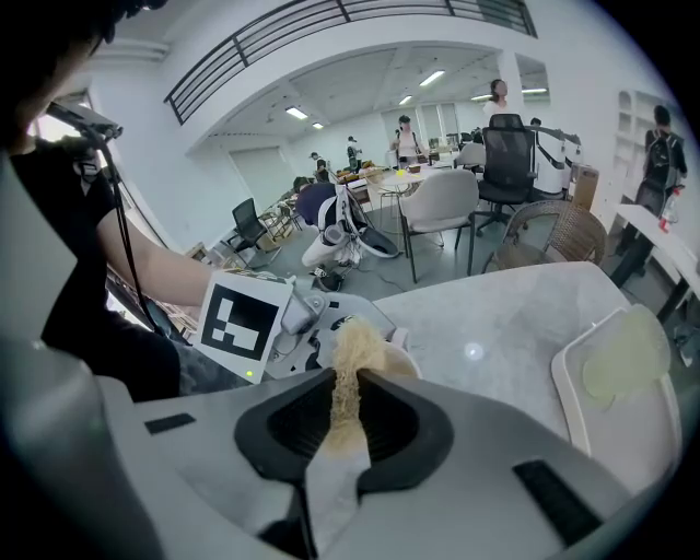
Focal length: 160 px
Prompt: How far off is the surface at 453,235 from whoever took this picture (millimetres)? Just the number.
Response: 1451

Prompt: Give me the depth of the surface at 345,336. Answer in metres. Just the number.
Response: 0.108

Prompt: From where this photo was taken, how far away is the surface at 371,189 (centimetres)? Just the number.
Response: 222.0

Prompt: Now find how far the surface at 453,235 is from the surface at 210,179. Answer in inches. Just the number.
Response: 146.5

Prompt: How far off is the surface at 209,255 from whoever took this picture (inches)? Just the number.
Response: 48.9

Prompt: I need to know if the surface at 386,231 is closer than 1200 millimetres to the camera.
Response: No.

